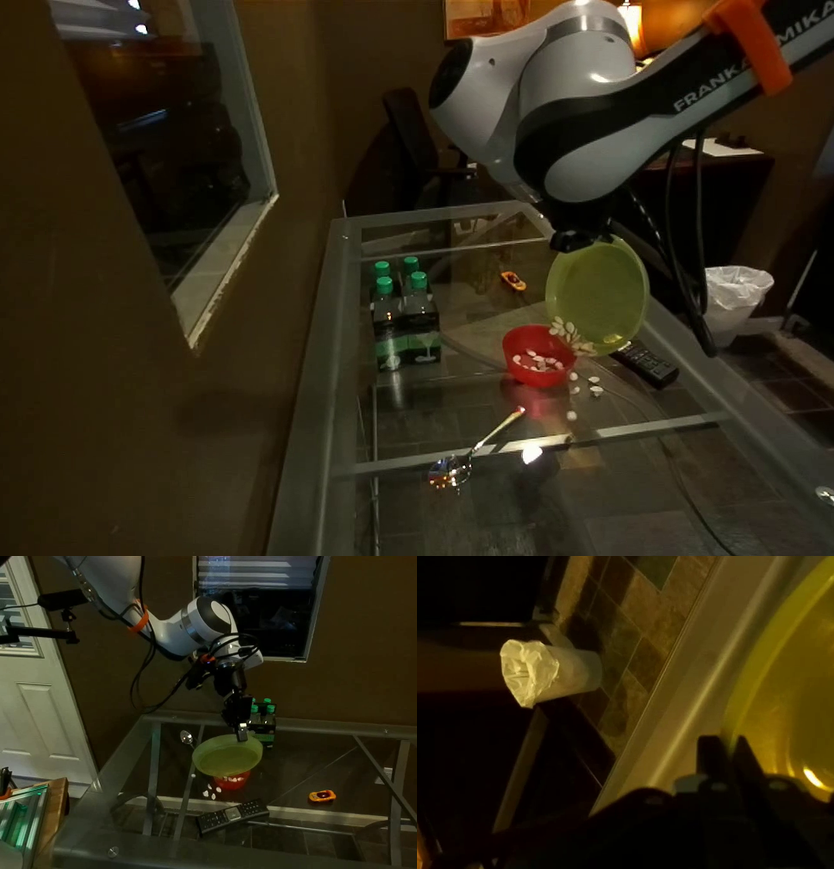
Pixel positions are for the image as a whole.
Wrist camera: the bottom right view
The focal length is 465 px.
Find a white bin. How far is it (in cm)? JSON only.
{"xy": [548, 671], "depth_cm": 165.3}
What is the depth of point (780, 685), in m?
0.181
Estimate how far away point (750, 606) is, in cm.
43.6
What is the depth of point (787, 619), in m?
0.157
